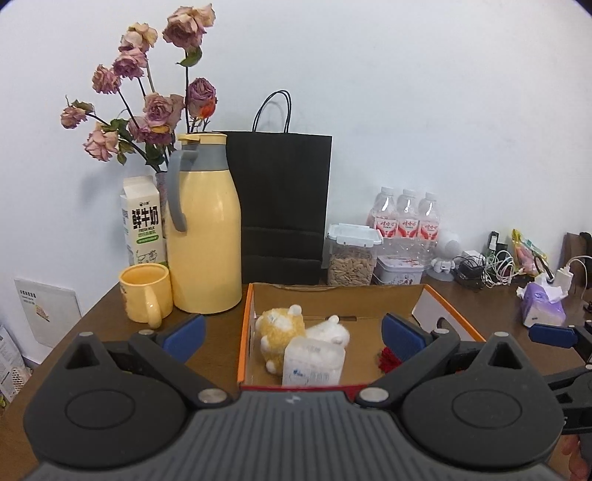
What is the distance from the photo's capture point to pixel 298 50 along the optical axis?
1.828 ft

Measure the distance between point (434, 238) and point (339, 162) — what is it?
31.6cm

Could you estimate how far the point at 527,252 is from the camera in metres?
0.672

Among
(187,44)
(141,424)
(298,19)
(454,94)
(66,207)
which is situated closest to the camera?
(141,424)

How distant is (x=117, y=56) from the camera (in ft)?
1.698

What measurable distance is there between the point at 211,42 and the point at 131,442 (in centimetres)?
77.3

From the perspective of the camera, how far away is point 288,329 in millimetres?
307

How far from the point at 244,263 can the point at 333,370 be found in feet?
1.252

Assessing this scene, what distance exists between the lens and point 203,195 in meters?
0.420

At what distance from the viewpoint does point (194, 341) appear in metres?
0.124

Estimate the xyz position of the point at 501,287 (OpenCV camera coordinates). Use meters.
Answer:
(0.608, 0.117, 0.641)

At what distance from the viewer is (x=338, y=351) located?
28.7 centimetres

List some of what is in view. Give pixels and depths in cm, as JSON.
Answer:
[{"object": "yellow jug", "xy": [203, 236], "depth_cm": 43.4}, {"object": "box", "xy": [244, 333], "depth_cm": 32.1}, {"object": "plush toys", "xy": [281, 329], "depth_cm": 30.6}]

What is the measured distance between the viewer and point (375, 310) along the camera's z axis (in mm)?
495

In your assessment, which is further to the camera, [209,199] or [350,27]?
[350,27]

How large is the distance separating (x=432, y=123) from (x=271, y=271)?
0.572m

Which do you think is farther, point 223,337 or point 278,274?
point 278,274

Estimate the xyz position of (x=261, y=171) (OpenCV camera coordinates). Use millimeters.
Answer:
(-68, -157, 554)
